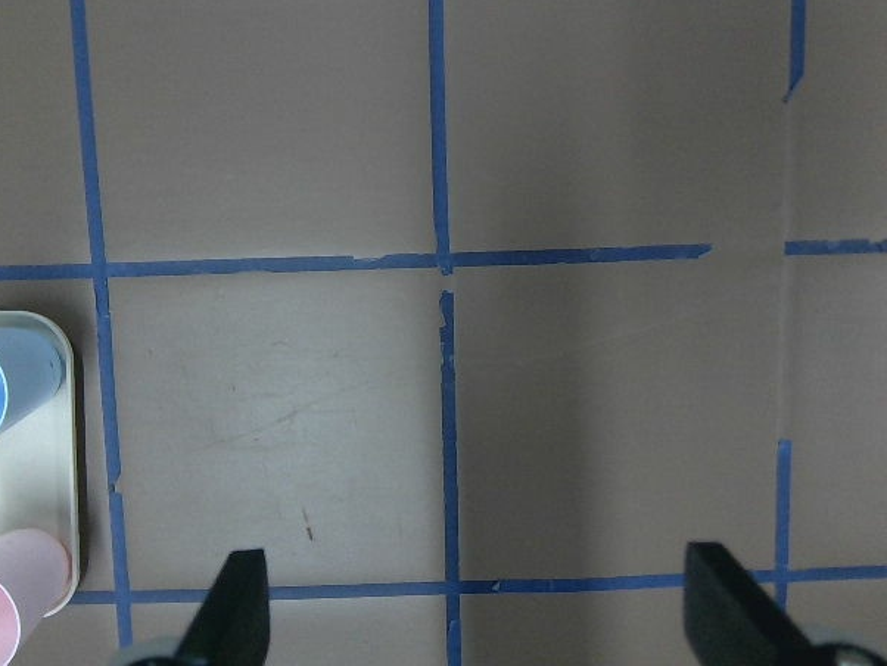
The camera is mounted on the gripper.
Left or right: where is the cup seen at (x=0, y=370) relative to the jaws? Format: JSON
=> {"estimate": "left"}
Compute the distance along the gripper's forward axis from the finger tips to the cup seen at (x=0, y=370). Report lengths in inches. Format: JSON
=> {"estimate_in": 9.3}
